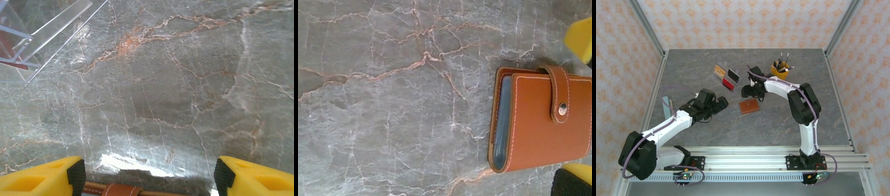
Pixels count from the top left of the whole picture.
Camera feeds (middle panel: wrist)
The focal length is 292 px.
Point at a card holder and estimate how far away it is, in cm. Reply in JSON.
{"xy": [544, 123], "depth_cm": 22.0}
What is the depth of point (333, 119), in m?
0.161
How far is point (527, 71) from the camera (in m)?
0.232
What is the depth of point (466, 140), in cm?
21.0
